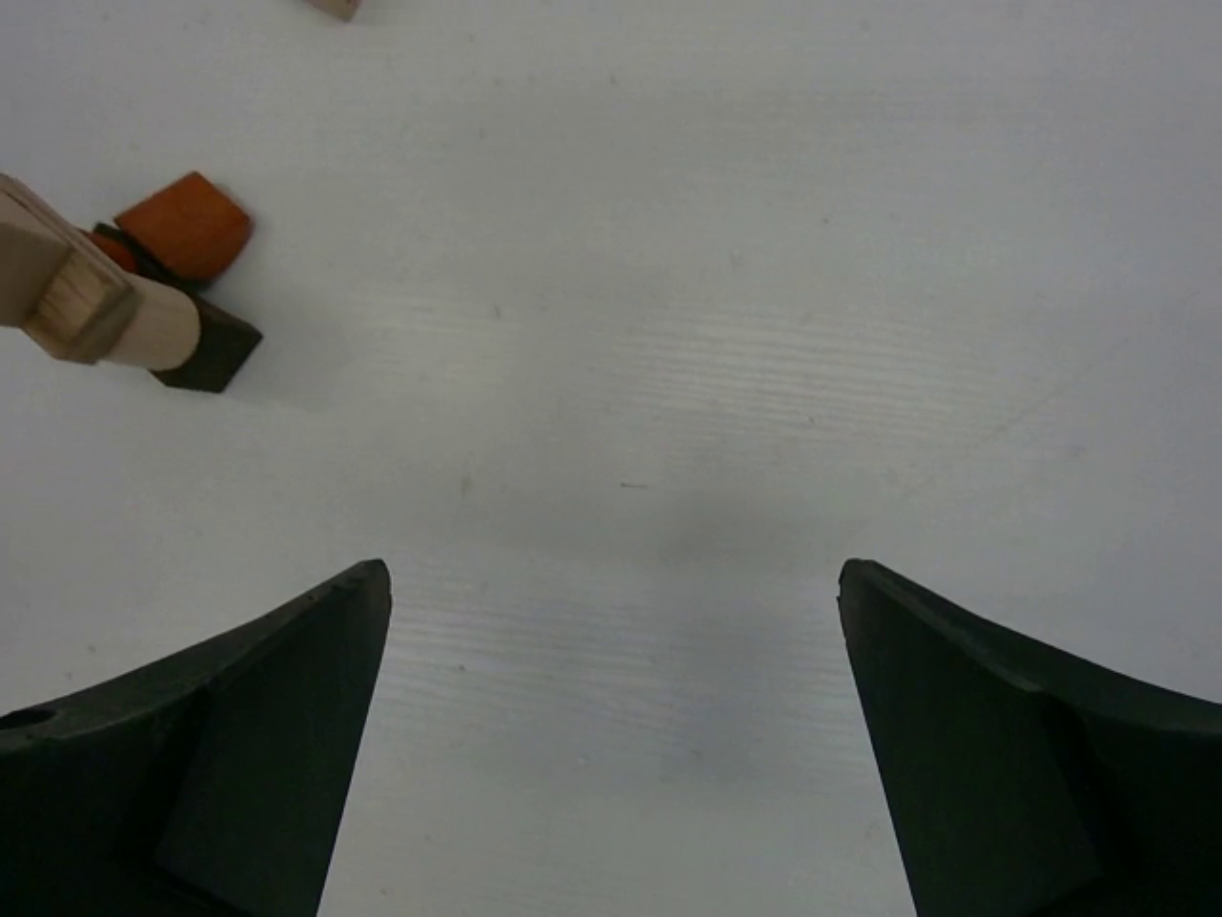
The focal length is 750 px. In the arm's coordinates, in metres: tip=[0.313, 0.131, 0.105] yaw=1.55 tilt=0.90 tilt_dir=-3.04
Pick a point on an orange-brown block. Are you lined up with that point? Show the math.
Orange-brown block: at (193, 228)
Going straight down, the gripper lands at: (673, 525)
Offset right in the image ~ -0.174 m
Offset up in the image ~ 0.107 m
Image right, in the arm's axes = (cos(yaw), sin(yaw)) = (cos(1.55), sin(1.55)) = (0.021, 1.000)
Image up, in the arm's axes = (-sin(yaw), cos(yaw)) = (-1.000, 0.021)
Move = offset right * image right + offset up * image up = -0.174 * (0.021, 1.000) + 0.107 * (-1.000, 0.021) = (-0.111, -0.172) m
Goal = tip + move = (0.313, 0.131) + (-0.111, -0.172) = (0.202, -0.041) m
Distance to move = sqrt((-0.111)**2 + (-0.172)**2) = 0.205 m
Lined up (within 0.02 m)? 0.205 >= 0.02, so no
